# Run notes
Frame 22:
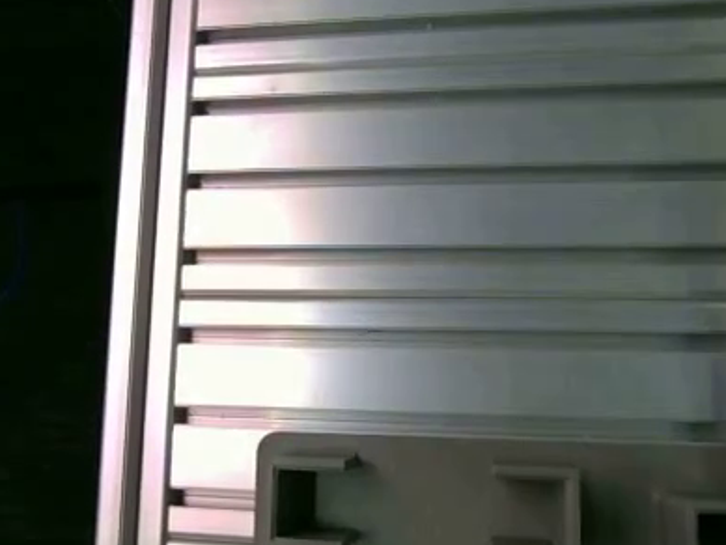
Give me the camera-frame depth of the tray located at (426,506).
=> 30.7 cm.
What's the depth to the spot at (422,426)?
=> 32.7 cm.
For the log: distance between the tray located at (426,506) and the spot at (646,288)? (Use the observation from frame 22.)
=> 13.2 cm.
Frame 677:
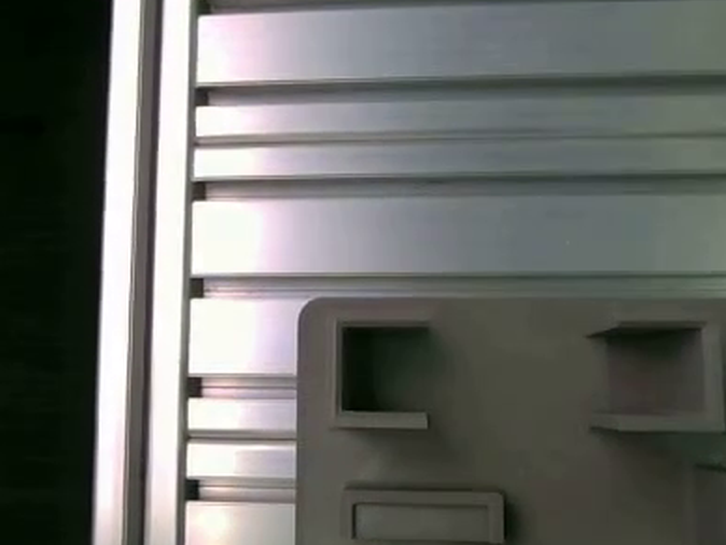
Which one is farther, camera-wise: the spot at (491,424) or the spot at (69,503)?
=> The spot at (69,503).
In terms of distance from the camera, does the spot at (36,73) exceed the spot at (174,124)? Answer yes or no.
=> Yes.
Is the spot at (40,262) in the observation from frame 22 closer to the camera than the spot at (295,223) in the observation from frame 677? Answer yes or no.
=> No.
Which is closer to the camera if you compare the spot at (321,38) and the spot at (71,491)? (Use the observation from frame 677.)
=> The spot at (321,38).
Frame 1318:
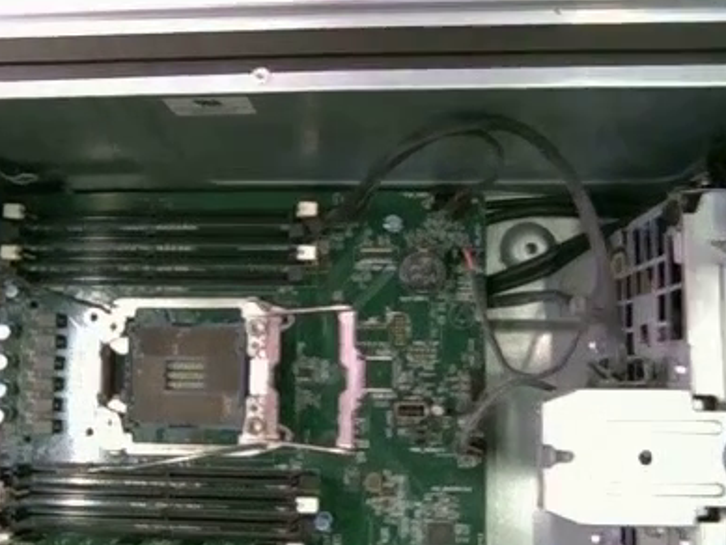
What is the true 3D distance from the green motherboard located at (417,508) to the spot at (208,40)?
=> 22.8 cm.
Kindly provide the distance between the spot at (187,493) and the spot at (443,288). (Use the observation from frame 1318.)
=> 15.4 cm.
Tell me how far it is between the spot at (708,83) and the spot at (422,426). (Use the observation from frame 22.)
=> 19.5 cm.
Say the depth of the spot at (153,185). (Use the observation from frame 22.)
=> 35.5 cm.
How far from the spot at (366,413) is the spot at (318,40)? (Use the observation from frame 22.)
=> 17.5 cm.
